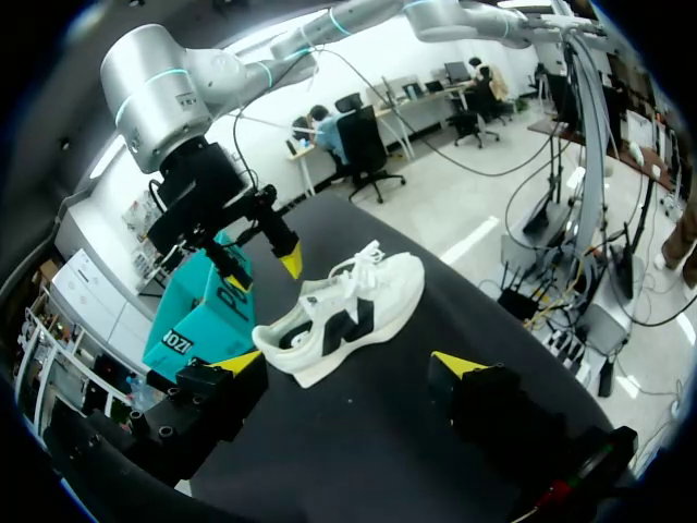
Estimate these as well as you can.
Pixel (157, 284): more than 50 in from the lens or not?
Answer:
Yep
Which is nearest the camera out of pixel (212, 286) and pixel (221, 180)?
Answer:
pixel (221, 180)
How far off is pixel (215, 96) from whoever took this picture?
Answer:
The depth is 6.7 in.
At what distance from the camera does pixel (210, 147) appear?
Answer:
Somewhere near 7.1 in.
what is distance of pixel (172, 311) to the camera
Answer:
22.4 in.
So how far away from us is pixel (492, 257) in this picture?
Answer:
About 48.4 in from the camera.
